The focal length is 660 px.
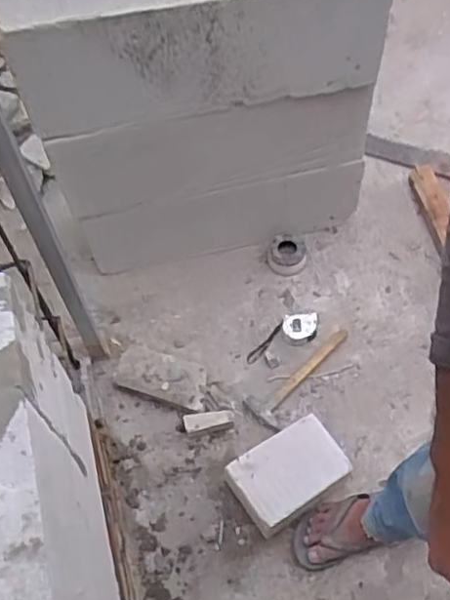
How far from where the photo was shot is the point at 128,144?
127.3 cm

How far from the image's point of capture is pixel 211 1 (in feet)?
3.507

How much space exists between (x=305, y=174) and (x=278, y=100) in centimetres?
20.8

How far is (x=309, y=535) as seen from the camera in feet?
3.851

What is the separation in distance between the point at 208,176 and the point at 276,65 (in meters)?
0.269

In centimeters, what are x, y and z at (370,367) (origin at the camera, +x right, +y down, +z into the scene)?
(30.9, 14.3, 137.4)

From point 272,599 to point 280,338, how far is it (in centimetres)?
54.2

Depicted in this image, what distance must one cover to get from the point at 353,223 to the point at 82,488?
2.971ft

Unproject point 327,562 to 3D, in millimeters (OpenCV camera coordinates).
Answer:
(188, 484, 1147)

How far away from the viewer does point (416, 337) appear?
1411mm

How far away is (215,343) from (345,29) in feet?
2.119

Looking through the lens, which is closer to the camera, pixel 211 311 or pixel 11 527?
pixel 11 527

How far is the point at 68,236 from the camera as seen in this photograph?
5.065ft

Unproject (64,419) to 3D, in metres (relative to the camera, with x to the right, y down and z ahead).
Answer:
(-0.233, 0.176, 0.970)

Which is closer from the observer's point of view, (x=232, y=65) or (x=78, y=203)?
(x=232, y=65)

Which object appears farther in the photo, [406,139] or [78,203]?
[406,139]

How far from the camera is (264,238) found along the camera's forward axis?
1.511 metres

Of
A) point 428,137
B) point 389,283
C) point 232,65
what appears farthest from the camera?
point 428,137

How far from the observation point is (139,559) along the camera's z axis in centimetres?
118.5

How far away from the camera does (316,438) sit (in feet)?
3.885

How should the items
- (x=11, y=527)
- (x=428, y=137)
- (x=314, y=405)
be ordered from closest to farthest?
(x=11, y=527), (x=314, y=405), (x=428, y=137)

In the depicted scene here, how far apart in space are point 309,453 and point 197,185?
1.892 feet

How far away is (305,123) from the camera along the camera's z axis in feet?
4.194
